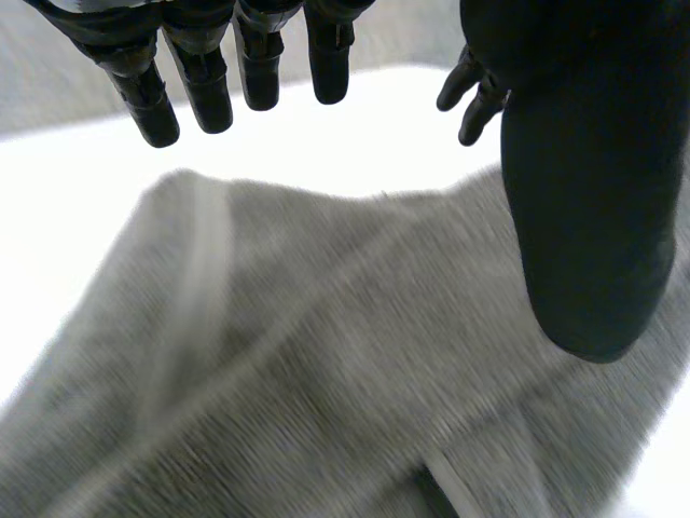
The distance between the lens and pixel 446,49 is 105.7 centimetres.
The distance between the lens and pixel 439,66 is 106.6 centimetres.
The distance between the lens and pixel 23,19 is 58.1 centimetres.
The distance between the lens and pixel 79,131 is 64.0 centimetres.
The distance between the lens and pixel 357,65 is 92.4 centimetres.
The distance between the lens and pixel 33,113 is 63.2 centimetres.
